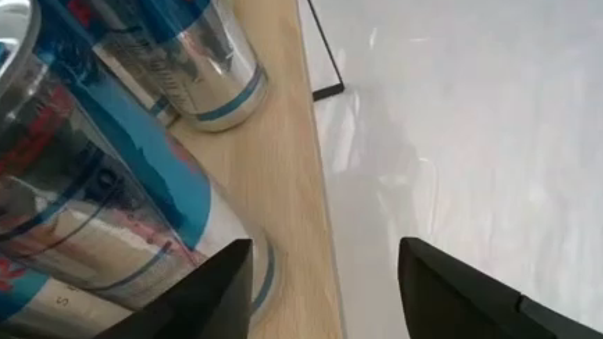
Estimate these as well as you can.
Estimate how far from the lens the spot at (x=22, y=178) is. 7.9 centimeters.
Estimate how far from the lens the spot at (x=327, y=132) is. 41.0 centimeters.
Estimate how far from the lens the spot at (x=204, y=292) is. 7.5 centimeters.
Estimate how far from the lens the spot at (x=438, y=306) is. 8.3 centimeters.
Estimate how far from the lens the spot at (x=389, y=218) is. 34.7 centimeters.
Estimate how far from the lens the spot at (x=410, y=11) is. 45.4 centimeters.
